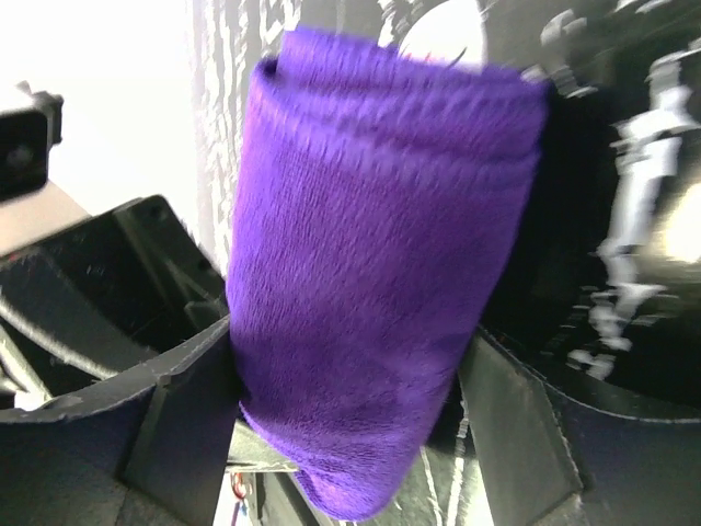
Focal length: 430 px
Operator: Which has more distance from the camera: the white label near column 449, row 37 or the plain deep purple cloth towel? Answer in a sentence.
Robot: Of the pair the plain deep purple cloth towel and the white label near column 449, row 37, the one farther out is the white label.
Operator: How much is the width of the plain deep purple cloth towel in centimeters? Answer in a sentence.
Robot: The width across the plain deep purple cloth towel works out to 6.5 centimeters.
